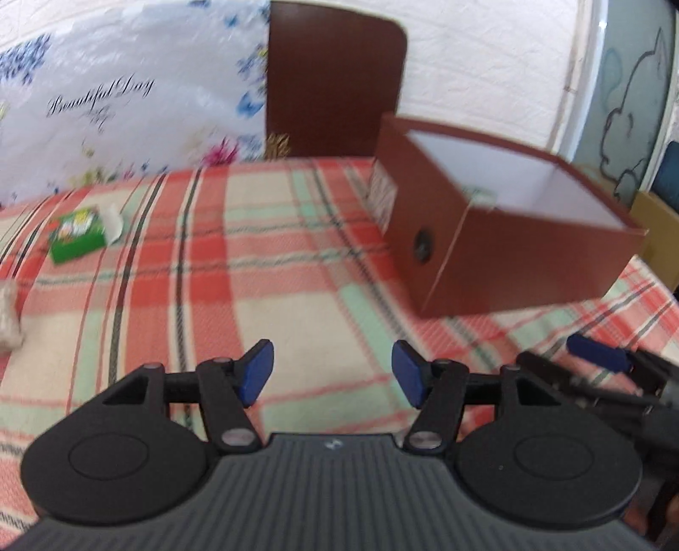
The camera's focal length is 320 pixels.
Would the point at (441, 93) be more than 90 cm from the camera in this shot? no
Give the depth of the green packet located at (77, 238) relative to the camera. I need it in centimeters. 21.0 cm
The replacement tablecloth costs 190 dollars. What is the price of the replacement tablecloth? 190 dollars
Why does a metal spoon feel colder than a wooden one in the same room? Metal conducts heat away from your hand faster than wood does.
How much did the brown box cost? The photo doesn't show what the box cost, so I can't tell.
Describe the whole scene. A table is covered with a red, green and cream plaid cloth, with an open brown box on the right and a small green packet on the left. Behind it are a dark brown chair back, a white floral covering and a white brick wall. Black gripper parts with blue tips reach in from the bottom of the view.
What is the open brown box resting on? A plaid tablecloth
